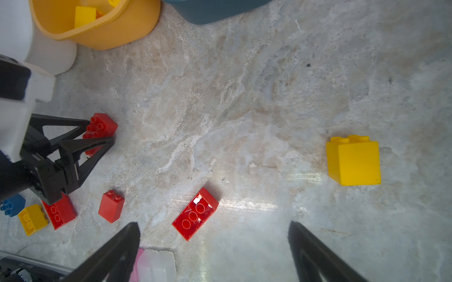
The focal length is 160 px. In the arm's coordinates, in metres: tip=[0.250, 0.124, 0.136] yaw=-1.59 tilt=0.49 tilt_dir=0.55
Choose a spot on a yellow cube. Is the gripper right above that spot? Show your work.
Yellow cube: at (353, 160)
Spot straight below the gripper: (238, 175)
Offset right in the image ≈ 0.113 m
Offset up in the image ≈ 0.030 m
Image right, in the arm's axes = (cos(yaw), sin(yaw)) = (cos(-1.59), sin(-1.59)) = (-0.019, -1.000)
Image up, in the arm's axes = (-sin(yaw), cos(yaw)) = (1.000, -0.019)
Move = offset right · image right + offset up · image up = 0.113 · (-0.019, -1.000) + 0.030 · (1.000, -0.019) = (0.028, -0.114) m
Target = tip + move = (0.250, 0.124) + (0.028, -0.114) = (0.278, 0.010) m
Length of the move = √(0.028² + (-0.114)²) = 0.117 m
Lined up (within 0.02 m)? 0.117 ≥ 0.02, so no
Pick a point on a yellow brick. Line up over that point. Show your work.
Yellow brick: at (85, 16)
Spot straight below the gripper: (238, 175)
Offset right in the image ≈ -0.204 m
Offset up in the image ≈ 0.203 m
Image right, in the arm's axes = (cos(yaw), sin(yaw)) = (cos(-1.59), sin(-1.59)) = (-0.019, -1.000)
Image up, in the arm's axes = (-sin(yaw), cos(yaw)) = (1.000, -0.019)
Move = offset right · image right + offset up · image up = -0.204 · (-0.019, -1.000) + 0.203 · (1.000, -0.019) = (0.207, 0.200) m
Target = tip + move = (0.250, 0.124) + (0.207, 0.200) = (0.457, 0.324) m
Length of the move = √(0.207² + 0.200²) = 0.288 m
Lined up before the move (within 0.02 m)? 0.288 ≥ 0.02, so no
